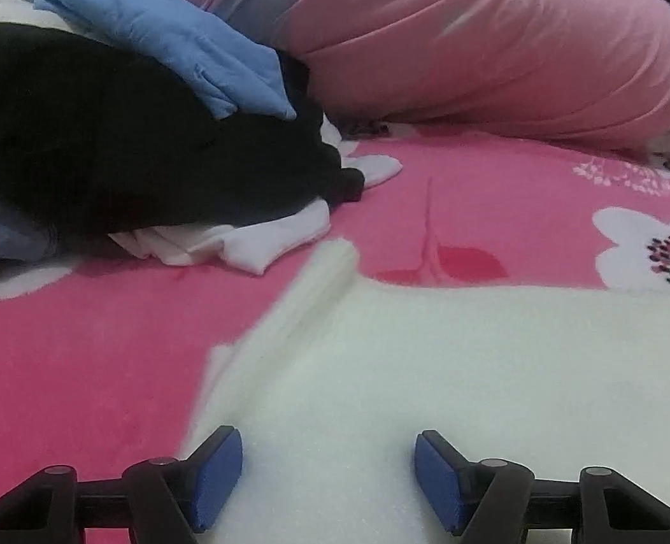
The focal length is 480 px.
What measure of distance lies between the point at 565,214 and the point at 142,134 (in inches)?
13.64

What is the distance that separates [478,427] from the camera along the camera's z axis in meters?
0.15

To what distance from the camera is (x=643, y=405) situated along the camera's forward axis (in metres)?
0.15

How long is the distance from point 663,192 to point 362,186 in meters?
0.40

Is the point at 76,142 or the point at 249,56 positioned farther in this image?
the point at 249,56

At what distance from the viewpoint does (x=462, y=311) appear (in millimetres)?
206

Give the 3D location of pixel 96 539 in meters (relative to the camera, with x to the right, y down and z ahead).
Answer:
(-0.077, 0.083, 0.120)

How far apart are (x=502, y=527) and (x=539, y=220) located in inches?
13.44

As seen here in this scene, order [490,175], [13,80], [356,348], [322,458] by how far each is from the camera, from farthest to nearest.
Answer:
1. [490,175]
2. [13,80]
3. [356,348]
4. [322,458]

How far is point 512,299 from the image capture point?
22.2 cm

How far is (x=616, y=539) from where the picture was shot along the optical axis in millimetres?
60

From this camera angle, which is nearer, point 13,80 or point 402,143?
point 13,80

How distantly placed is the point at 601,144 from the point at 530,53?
191mm

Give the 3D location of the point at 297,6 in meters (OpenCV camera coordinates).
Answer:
(-0.036, -0.268, 0.425)

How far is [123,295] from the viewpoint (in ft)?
0.85

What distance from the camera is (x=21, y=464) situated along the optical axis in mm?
145

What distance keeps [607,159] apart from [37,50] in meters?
0.64

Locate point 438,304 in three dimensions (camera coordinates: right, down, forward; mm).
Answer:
(46, 14, 211)

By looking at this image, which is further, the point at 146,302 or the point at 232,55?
the point at 232,55

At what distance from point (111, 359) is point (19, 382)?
0.163 feet

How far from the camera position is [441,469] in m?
0.11

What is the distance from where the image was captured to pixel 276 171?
358 mm

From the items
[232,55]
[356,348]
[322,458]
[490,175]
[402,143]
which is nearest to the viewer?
[322,458]
